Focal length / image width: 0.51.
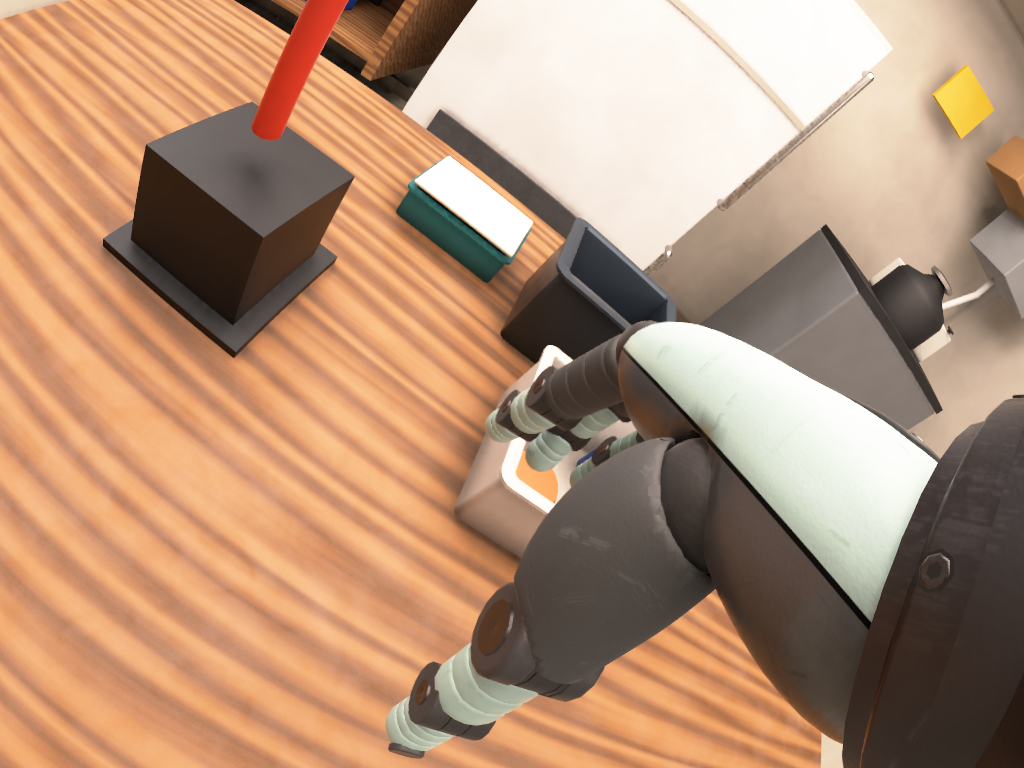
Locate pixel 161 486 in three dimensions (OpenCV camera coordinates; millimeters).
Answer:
(-257, 75, 319)

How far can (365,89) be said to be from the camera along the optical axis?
31.58 inches

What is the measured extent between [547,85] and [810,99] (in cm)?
101.1

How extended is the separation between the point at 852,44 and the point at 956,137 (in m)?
1.49

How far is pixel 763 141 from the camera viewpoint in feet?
5.52

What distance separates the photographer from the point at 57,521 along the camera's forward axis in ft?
0.83

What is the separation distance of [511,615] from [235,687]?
1.014 feet

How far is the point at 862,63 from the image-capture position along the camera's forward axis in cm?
135.5

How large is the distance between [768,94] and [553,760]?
80.46 inches

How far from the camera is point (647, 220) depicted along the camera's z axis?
203.1 centimetres

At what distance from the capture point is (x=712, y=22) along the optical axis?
1457 millimetres

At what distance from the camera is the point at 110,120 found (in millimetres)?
433

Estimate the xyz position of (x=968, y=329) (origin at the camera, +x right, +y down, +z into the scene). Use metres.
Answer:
(2.965, -0.354, 2.464)

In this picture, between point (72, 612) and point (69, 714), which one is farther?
point (72, 612)

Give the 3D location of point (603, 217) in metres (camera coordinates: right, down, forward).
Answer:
(0.381, -0.693, 2.076)

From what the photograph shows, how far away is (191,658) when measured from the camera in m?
0.27

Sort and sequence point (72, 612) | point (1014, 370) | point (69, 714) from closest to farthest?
point (69, 714) → point (72, 612) → point (1014, 370)

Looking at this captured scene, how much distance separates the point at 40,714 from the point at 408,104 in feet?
7.39

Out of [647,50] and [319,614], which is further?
[647,50]

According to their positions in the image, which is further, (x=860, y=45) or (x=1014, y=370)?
(x=1014, y=370)

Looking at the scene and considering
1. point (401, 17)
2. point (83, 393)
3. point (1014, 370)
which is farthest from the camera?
point (1014, 370)

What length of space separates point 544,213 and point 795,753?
201.8cm

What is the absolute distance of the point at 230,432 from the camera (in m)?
0.38
